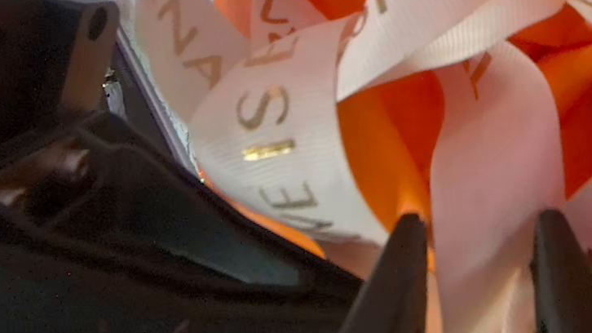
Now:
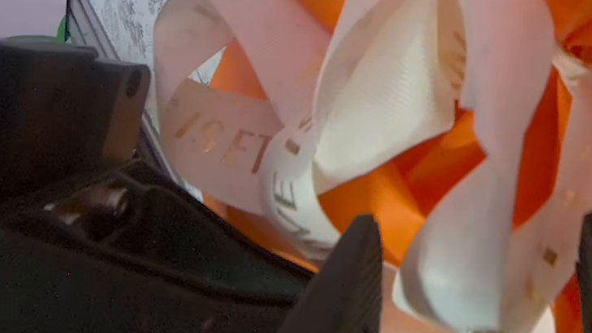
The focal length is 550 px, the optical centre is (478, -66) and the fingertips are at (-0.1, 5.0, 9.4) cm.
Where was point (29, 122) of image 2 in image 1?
out of view
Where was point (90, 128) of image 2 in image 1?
[40, 78]
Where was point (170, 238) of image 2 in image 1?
[141, 212]
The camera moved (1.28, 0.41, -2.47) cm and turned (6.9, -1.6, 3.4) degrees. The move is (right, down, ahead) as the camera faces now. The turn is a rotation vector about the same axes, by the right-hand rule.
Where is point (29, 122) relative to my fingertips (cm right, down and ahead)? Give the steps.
Same point in image 1: out of view, so can't triangulate
Estimated depth: about 13.4 cm
Right of the camera: about -11.0 cm
Down from the camera: about 4.3 cm
From the fingertips = (right, down, depth) - fingertips = (-11.0, 4.3, 13.4) - (-0.1, 5.0, 9.4) = (-10.9, -0.7, 4.0) cm
Would the fingertips close on that exact spot? no
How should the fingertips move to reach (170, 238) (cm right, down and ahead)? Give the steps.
Same point in image 1: (141, 212)
Lens distortion: small
With the camera's turn undone = (141, 212) rotated by (-6.9, 1.6, -3.4) degrees = (158, 316)
Disparity in y = 316 - 238 = 78 px
Pixels from centre = 316 - (-66) = 382 px
Depth = (focal length * move down - pixels from centre * move ahead) / disparity = (550 * 0.41 - 382 * (-2.47)) / 78 = (225.5 - (-943.54)) / 78 = 1169.04 / 78 = 15.0 cm
Right of the camera: about -8.4 cm
Down from the camera: about 7.8 cm
From the fingertips = (right, down, depth) - fingertips = (-8.4, 7.8, 15.0) - (-0.1, 5.0, 9.4) = (-8.3, 2.8, 5.6) cm
Would the fingertips close on that exact spot? no
